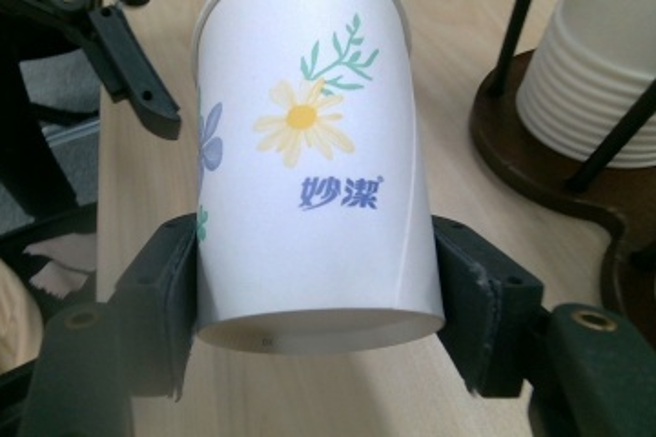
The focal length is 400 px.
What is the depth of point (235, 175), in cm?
6.8
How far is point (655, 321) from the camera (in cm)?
13.6
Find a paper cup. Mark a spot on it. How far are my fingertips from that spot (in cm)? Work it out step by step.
Where the fingertips would meet: pixel (305, 241), depth ≈ 11.2 cm
Paper cup: pixel (319, 275), depth ≈ 6.0 cm
Ahead = object depth − fingertip depth = 6.0 − 11.2 = -5.2 cm
Right of the fingertips ≈ -0.2 cm
Down from the fingertips ≈ 0.2 cm
Straight-line distance = √(ahead² + right² + down²) = √((-5.2)² + (-0.2)² + 0.2²) = 5.2 cm
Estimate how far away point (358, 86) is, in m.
0.07
